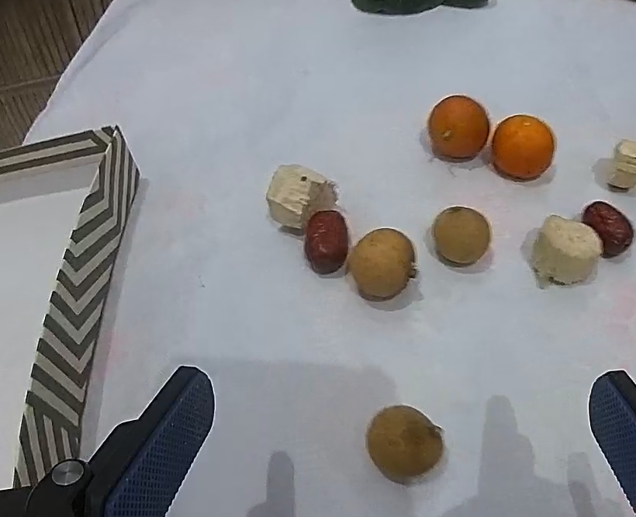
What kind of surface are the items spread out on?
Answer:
They are spread out on a surface covered with a white cloth.
I want to know how far the surface at [413, 333] is from the camera. Use inches. Reply in plain English.
Answer:
The camera sees the surface at [413, 333] at a depth of 7.2 inches.
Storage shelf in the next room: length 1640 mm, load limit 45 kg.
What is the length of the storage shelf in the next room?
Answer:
1640 mm
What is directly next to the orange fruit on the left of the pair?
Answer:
Another orange fruit sits right next to it.
How far off is the lone brown longan seen at [405, 443] from whoever took this picture, in inches? Reply in plain English.
Answer:
From the viewpoint of this photo, the lone brown longan seen at [405, 443] is 5.5 inches away.
Let me know the depth of the white-clothed table seen at [267, 69]. Use inches. Reply in plain English.
Answer:
The white-clothed table seen at [267, 69] sits 12.2 inches from the camera.
Find the distance between the surface at [382, 329] and the camera. Use inches. Reply in plain English.
Answer:
Seen from the camera, the surface at [382, 329] lies at a depth of 7.3 inches.
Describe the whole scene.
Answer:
Small round tan fruits, dark red dried fruits, pale chunky pieces and two orange fruits are scattered over a white cloth. A white tray or box with a chevron-patterned rim is at the left, and dark gripper fingers with blue textured pads reach in from the lower edges. Something dark green is partly visible at the top.
